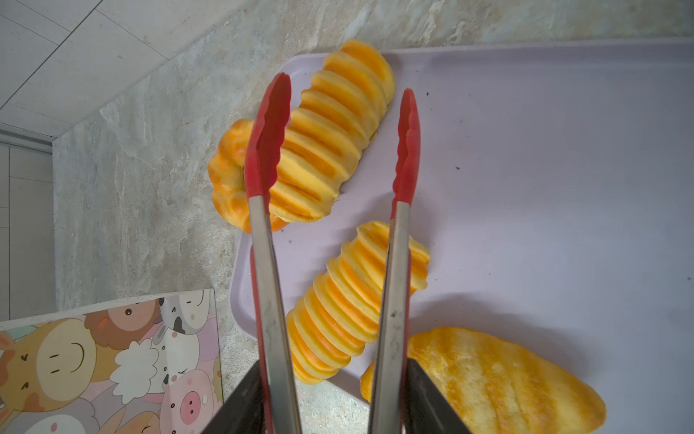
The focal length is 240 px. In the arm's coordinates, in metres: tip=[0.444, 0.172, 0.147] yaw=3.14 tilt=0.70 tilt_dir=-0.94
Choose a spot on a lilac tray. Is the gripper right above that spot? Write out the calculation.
Lilac tray: at (553, 208)
Going straight down, the gripper lands at: (331, 374)
Gap right in the picture ~ 0.106 m
Gap up in the picture ~ 0.071 m
Picture right, in the arm's axes = (cos(yaw), sin(yaw)) = (cos(3.14), sin(3.14)) = (-1.000, 0.002)
Picture up, in the arm's axes = (-sin(yaw), cos(yaw)) = (-0.002, -1.000)
Move = gap right * picture right + gap up * picture up = 0.106 * (-1.000, 0.002) + 0.071 * (-0.002, -1.000) = (-0.106, -0.071) m
Goal = tip + move = (0.444, 0.172) + (-0.106, -0.071) = (0.338, 0.101) m
Length of the move = sqrt((-0.106)**2 + (-0.071)**2) = 0.128 m
Lined up (within 0.02 m)? 0.128 >= 0.02, so no
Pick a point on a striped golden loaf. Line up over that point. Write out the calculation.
Striped golden loaf: at (509, 394)
Going straight down, the gripper lands at: (331, 374)
Gap right in the picture ~ 0.071 m
Gap up in the picture ~ -0.032 m
Picture right, in the arm's axes = (cos(yaw), sin(yaw)) = (cos(3.14), sin(3.14)) = (-1.000, 0.002)
Picture up, in the arm's axes = (-sin(yaw), cos(yaw)) = (-0.002, -1.000)
Move = gap right * picture right + gap up * picture up = 0.071 * (-1.000, 0.002) + (-0.032) * (-0.002, -1.000) = (-0.071, 0.032) m
Goal = tip + move = (0.444, 0.172) + (-0.071, 0.032) = (0.373, 0.204) m
Length of the move = sqrt((-0.071)**2 + 0.032**2) = 0.078 m
Lined up already (within 0.02 m)? 0.078 >= 0.02, so no
